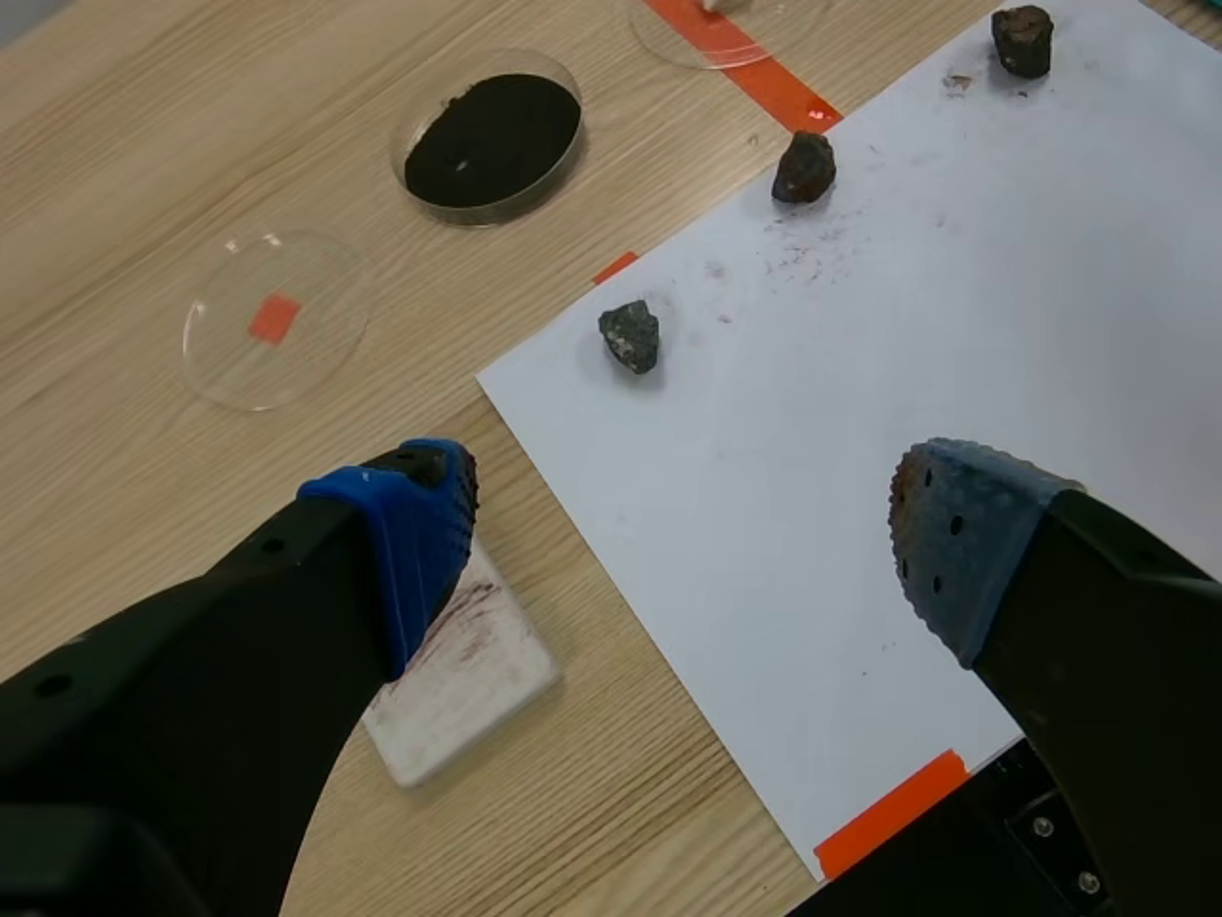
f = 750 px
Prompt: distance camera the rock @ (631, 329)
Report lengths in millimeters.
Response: Close to 271 millimeters.

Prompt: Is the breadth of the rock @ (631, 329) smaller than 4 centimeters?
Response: yes

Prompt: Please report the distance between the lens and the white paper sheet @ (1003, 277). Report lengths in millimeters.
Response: It's roughly 268 millimeters from the lens.

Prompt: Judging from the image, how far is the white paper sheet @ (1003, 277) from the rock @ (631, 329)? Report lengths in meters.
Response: Somewhere around 0.135 meters.

